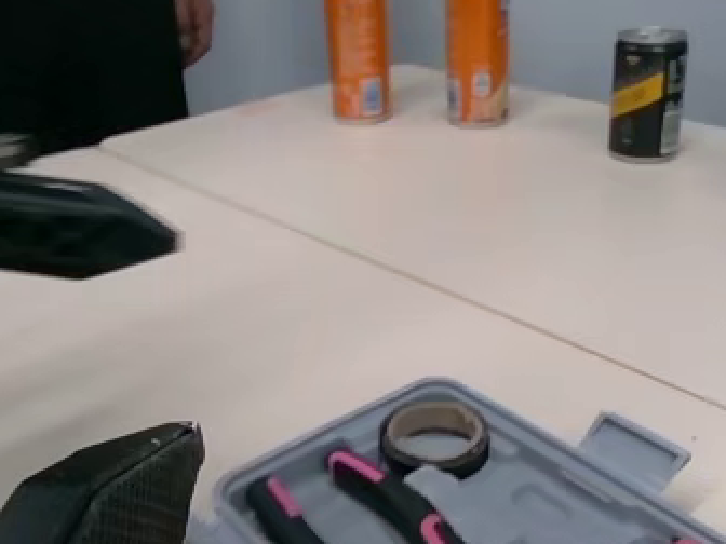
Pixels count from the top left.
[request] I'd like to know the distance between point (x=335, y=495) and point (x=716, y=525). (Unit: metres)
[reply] 0.140 m
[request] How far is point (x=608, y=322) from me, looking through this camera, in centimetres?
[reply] 43.9 cm
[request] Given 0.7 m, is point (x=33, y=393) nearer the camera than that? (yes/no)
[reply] Yes
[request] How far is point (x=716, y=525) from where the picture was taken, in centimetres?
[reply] 29.3 cm
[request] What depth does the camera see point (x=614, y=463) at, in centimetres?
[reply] 30.9 cm
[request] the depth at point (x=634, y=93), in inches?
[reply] 25.4 in
